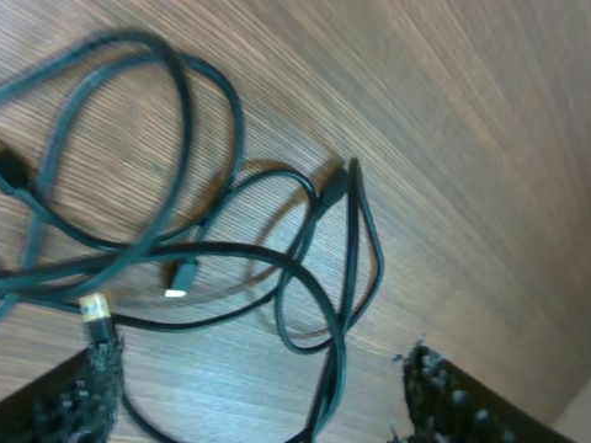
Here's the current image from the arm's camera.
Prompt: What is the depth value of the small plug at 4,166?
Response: 183mm

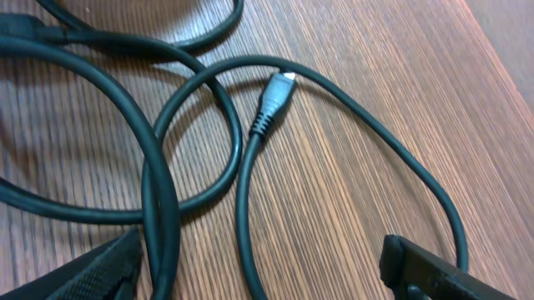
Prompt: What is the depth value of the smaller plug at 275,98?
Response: 135mm

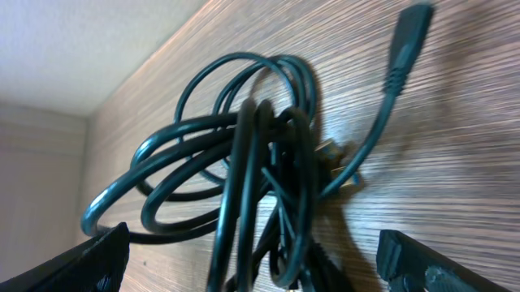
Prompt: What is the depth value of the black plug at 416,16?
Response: 110mm

